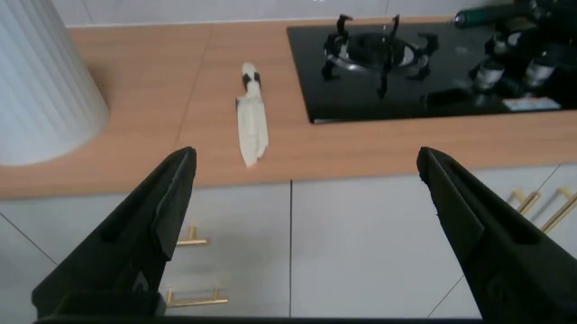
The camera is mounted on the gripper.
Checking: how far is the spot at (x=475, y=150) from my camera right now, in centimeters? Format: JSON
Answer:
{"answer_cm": 40.3}
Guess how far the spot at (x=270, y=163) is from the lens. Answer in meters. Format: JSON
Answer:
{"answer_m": 0.372}
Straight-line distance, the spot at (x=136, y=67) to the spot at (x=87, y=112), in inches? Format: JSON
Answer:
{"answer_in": 8.2}
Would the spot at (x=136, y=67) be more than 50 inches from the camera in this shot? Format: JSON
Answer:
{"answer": false}
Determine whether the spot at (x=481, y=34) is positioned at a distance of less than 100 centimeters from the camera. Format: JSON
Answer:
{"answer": true}
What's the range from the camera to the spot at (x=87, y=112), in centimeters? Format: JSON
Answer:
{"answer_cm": 40.1}
